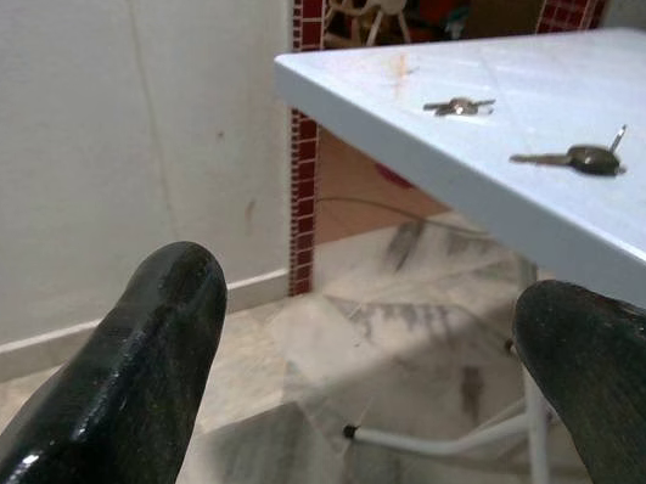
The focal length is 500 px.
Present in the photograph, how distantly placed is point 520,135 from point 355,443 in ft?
2.399

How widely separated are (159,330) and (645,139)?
1.604ft

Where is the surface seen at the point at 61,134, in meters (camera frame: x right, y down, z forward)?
(-0.460, -0.189, 0.898)

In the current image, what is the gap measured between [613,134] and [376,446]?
730 millimetres

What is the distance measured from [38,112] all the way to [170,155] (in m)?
0.230

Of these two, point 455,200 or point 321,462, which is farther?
point 321,462

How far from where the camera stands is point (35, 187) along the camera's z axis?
0.913 m

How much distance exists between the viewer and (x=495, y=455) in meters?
0.936

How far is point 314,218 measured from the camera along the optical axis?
3.977ft

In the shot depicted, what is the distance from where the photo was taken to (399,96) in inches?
19.21

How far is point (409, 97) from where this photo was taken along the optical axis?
1.595 ft

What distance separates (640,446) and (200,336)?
7.0cm

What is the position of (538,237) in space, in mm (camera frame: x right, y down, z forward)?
(144, -3, 324)

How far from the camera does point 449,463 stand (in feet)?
3.018

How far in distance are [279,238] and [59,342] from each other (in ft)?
1.713

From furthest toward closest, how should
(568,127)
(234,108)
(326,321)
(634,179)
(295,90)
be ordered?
1. (326,321)
2. (234,108)
3. (295,90)
4. (568,127)
5. (634,179)

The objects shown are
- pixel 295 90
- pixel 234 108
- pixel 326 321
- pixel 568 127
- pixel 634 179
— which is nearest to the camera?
pixel 634 179

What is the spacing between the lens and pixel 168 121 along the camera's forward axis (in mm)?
968

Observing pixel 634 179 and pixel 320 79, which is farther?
pixel 320 79

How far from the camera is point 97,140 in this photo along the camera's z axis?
92.7 cm

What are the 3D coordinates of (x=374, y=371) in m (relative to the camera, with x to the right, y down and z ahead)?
(0.116, 0.292, 1.102)

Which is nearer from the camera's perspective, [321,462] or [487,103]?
[487,103]

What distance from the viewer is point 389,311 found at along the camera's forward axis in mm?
1273
